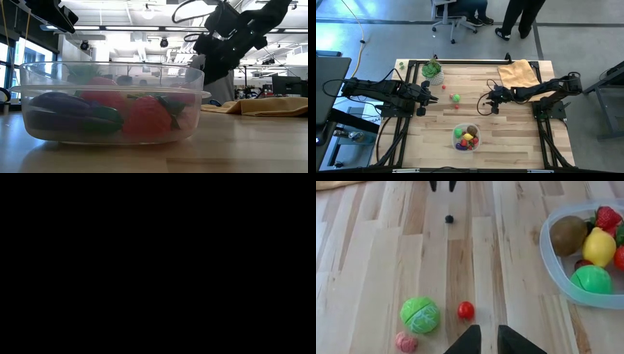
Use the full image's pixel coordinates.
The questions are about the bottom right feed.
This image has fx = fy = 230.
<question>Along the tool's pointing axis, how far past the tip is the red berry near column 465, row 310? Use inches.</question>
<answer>7.1 inches from the fingertips.</answer>
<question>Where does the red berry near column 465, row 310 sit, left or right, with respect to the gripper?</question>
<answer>Confirmed: left.</answer>
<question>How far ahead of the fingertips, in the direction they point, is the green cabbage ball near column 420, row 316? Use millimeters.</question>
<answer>Estimated 157 millimeters.</answer>
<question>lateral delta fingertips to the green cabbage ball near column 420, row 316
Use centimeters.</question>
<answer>I'd say 7.5 centimeters to the left.</answer>
